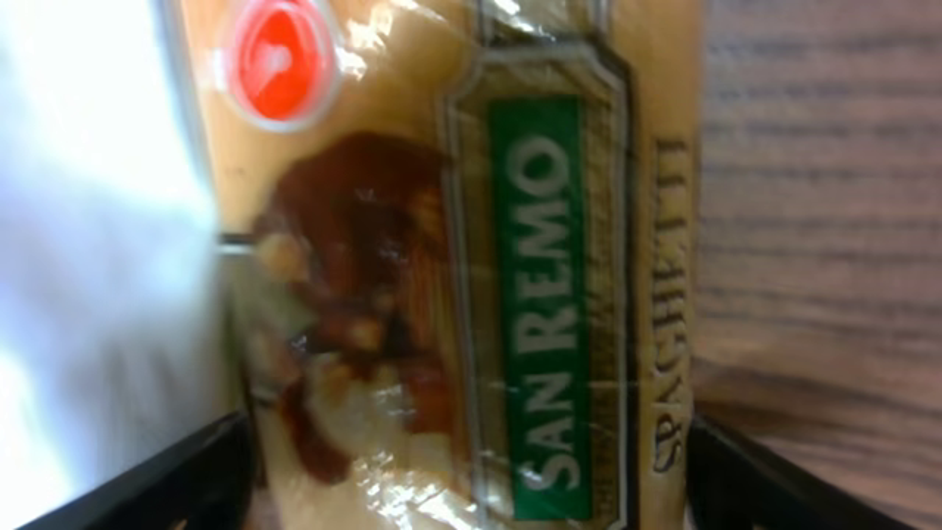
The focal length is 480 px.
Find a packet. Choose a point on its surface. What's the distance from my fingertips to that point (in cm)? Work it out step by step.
Where the fingertips would meet: pixel (465, 438), depth ≈ 9.5 cm
Packet: pixel (449, 137), depth ≈ 6.5 cm
Forward = object depth − fingertip depth = 6.5 − 9.5 = -3.0 cm
Right of the fingertips ≈ -0.2 cm
Down from the fingertips ≈ -5.2 cm
Straight-line distance = √(forward² + right² + down²) = √((-3.0)² + (-0.2)² + (-5.2)²) = 6.0 cm
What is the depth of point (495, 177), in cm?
6.5
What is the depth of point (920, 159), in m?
0.084
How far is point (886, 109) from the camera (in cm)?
8.3
